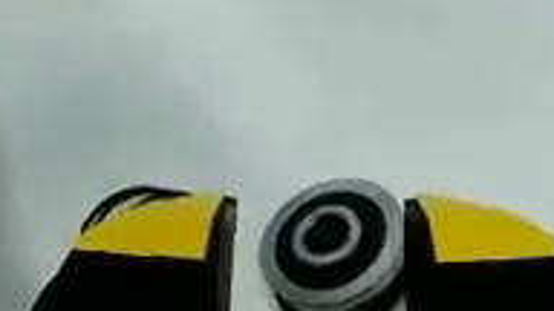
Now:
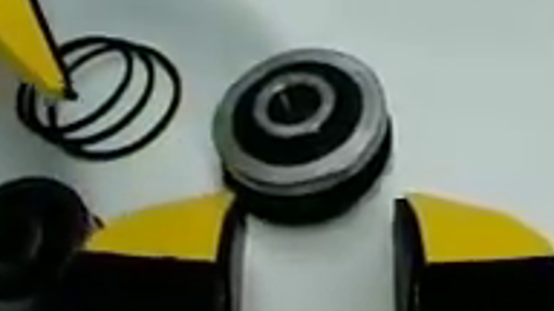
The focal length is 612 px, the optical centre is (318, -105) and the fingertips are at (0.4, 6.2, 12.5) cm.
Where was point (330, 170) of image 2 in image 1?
[363, 287]
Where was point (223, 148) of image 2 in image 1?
[268, 273]
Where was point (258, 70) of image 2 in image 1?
[291, 205]
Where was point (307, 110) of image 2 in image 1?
[338, 239]
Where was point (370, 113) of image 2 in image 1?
[393, 229]
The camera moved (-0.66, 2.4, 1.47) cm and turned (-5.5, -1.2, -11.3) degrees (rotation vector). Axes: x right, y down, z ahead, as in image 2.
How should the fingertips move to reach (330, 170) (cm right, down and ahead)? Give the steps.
Match in image 1: (363, 287)
Lens distortion: too large to triangulate
Estimated depth ~ 12.3 cm
Right of the camera ~ 0.3 cm
Down from the camera ~ 6.0 cm
From the fingertips = (right, down, depth) - fingertips = (0.3, 6.0, 12.3) - (0.4, 6.2, 12.5) = (-0.1, -0.2, -0.2) cm
Would closing now pinch that exact spot? yes
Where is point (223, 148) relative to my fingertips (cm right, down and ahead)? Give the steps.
Match in image 1: (268, 273)
Lens distortion: too large to triangulate
Estimated depth ~ 13.3 cm
Right of the camera ~ -2.2 cm
Down from the camera ~ 5.9 cm
From the fingertips = (right, down, depth) - fingertips = (-2.2, 5.9, 13.3) - (0.4, 6.2, 12.5) = (-2.6, -0.3, 0.8) cm
Would closing now pinch that exact spot? maybe
